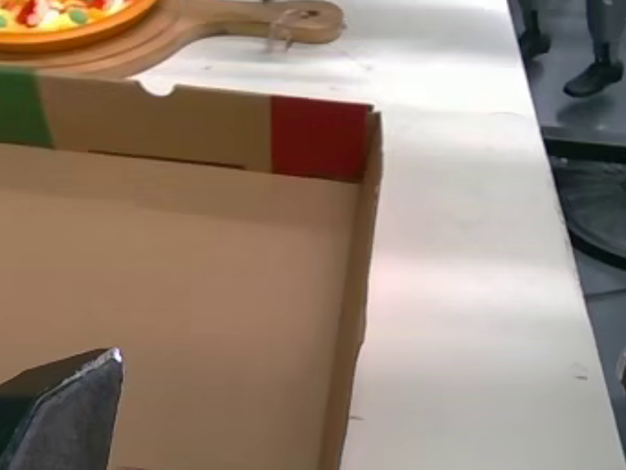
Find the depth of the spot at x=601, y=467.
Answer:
It's roughly 11 inches from the lens.
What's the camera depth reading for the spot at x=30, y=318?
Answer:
It's 12 inches away.
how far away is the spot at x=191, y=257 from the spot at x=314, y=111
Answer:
They're about 4 inches apart.
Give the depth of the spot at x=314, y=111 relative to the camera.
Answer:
That's 14 inches.
